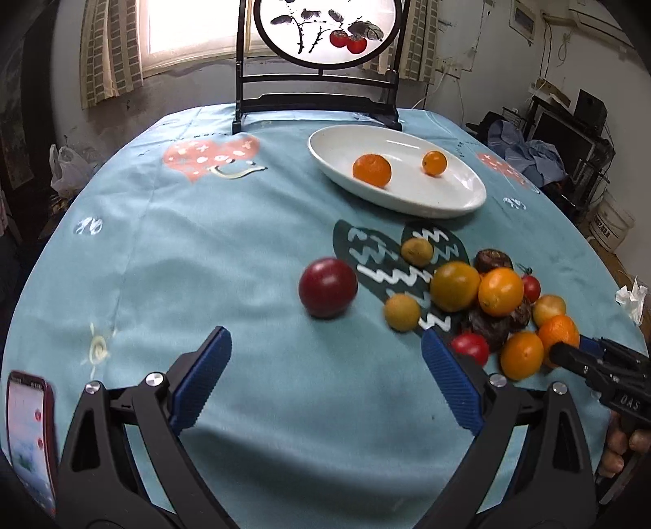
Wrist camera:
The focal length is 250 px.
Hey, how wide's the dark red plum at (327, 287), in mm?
40 mm.
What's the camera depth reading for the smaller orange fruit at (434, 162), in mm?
332 mm.
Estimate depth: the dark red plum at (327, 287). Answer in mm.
156 mm.
